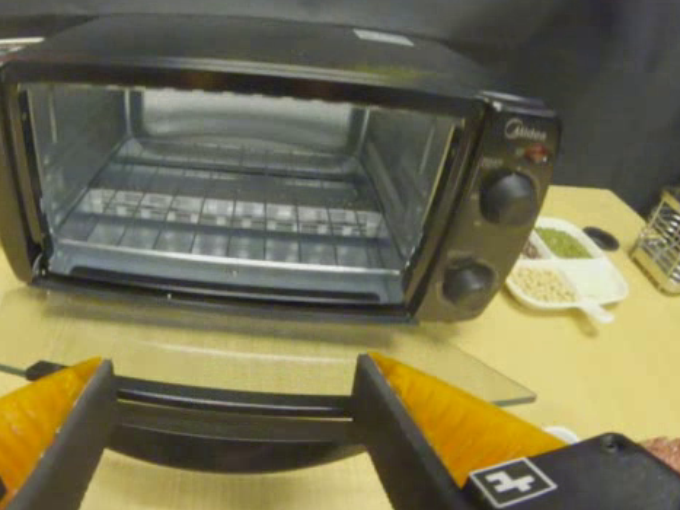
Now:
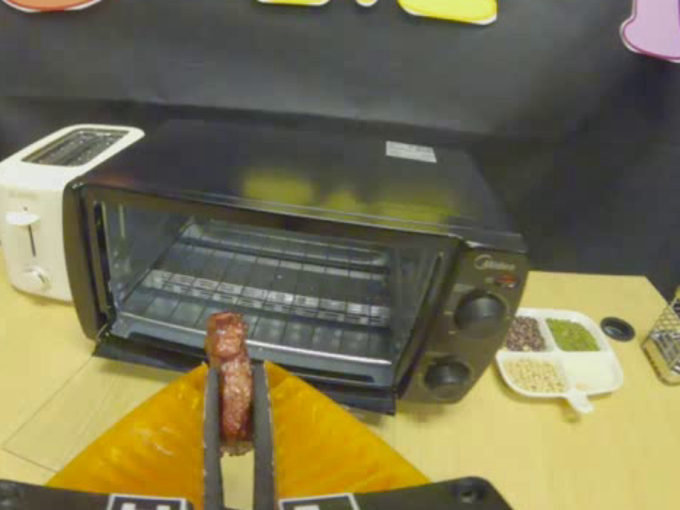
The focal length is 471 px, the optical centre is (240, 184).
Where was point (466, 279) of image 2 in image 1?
[493, 151]
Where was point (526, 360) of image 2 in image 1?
[526, 269]
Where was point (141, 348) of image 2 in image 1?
[89, 283]
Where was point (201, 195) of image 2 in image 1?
[155, 60]
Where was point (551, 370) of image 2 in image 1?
[555, 279]
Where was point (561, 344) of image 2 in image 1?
[555, 252]
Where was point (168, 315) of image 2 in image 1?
[115, 241]
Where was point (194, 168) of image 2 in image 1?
[139, 41]
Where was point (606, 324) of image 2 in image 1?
[589, 233]
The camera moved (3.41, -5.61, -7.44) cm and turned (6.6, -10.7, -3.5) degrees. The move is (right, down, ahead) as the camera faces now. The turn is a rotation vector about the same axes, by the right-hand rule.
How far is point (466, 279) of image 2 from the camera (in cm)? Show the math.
Match in image 1: (493, 151)
Lens distortion: too large to triangulate
Depth by eye ≈ 28.1 cm
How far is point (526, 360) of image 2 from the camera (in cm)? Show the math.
Match in image 1: (526, 269)
Lens distortion: too large to triangulate
Depth by eye ≈ 37.5 cm
